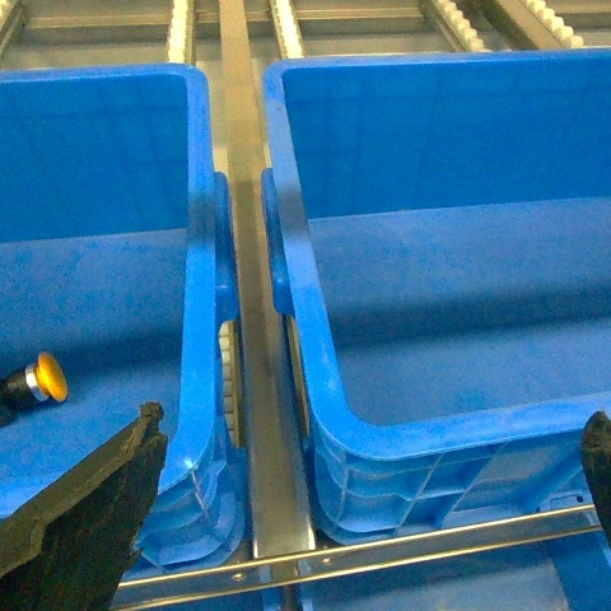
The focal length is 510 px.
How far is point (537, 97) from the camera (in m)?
0.433
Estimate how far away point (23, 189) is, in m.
0.425
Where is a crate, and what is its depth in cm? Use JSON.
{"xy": [498, 225], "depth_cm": 51.5}
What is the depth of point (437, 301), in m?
0.459
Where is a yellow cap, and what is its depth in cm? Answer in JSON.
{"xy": [51, 378], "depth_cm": 36.3}
